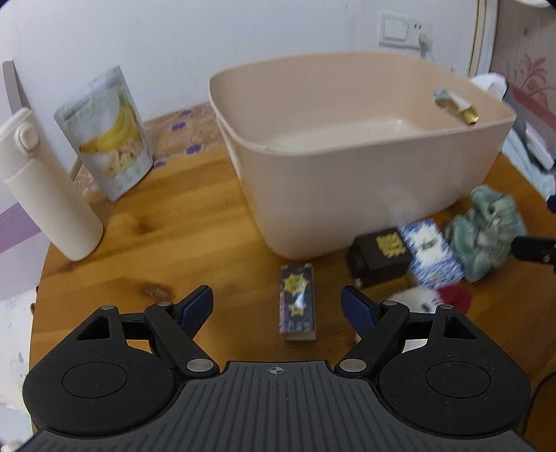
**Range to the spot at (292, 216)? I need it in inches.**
~6.4 in

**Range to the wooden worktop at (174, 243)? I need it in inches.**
~9.7 in

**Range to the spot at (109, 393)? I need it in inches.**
~1.7 in

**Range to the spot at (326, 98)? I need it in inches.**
~12.0 in

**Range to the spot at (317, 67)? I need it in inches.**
~10.6 in

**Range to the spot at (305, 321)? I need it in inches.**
~6.4 in

